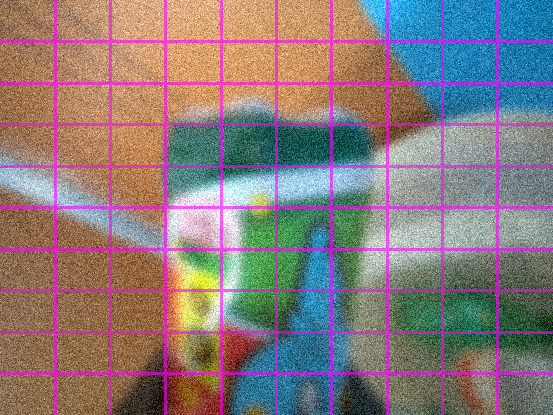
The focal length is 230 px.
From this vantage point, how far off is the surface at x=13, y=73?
280 millimeters.
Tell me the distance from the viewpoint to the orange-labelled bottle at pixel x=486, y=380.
236 millimeters.
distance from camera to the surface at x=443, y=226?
271 millimeters.
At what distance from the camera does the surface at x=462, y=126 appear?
178 millimeters.
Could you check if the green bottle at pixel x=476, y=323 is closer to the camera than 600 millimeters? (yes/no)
Yes.
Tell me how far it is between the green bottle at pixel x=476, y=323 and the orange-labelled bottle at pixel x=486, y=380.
98 millimeters.
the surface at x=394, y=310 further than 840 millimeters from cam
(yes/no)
No.
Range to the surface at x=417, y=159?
213 millimeters.
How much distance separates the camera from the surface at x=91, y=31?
233 millimeters.
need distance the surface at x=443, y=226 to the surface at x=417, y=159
100 millimeters.
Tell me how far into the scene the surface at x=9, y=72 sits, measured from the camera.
279 millimeters.
